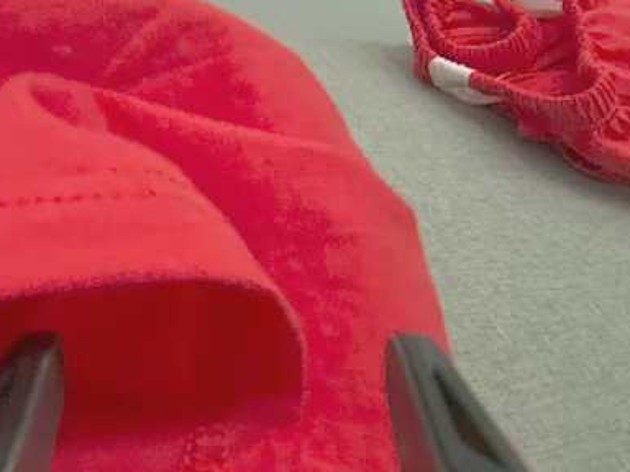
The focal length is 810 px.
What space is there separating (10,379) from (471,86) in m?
0.303

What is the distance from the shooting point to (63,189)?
9.1 centimetres

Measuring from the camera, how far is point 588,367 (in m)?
0.255

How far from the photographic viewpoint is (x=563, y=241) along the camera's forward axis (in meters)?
0.309

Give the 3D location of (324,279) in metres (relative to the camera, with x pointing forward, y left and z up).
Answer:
(0.132, -0.001, -0.007)

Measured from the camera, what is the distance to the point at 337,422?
125mm

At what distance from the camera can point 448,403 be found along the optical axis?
0.301ft

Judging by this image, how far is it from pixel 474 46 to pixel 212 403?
0.292m

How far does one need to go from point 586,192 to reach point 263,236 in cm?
25.3

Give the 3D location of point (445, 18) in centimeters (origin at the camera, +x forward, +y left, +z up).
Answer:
(38.7, -5.8, 9.8)

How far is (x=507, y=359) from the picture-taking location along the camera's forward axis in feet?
0.791

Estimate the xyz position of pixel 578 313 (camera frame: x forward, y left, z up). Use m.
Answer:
(0.276, -0.085, -0.026)

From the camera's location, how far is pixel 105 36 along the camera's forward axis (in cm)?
12.1

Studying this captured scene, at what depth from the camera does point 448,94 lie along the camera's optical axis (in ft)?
1.239

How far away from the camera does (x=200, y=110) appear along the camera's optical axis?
131 mm
